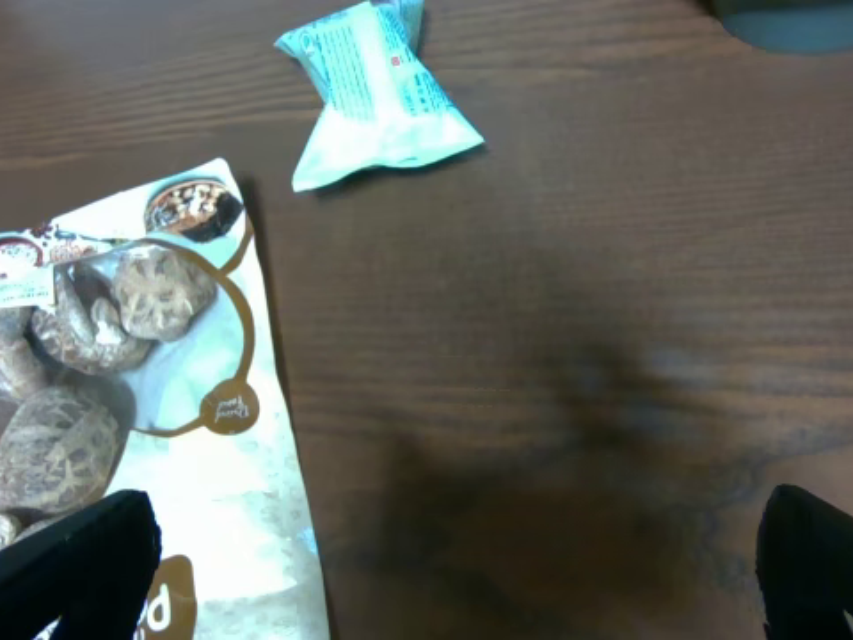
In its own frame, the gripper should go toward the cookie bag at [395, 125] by 1 centimeter to the left and 4 centimeters up.
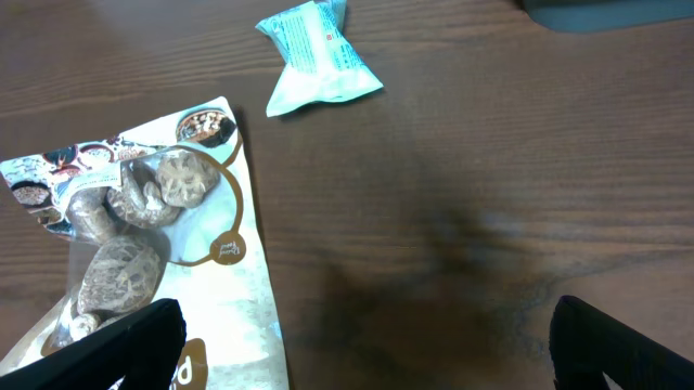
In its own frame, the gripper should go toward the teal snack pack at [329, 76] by 1 centimeter to the left and 4 centimeters up.
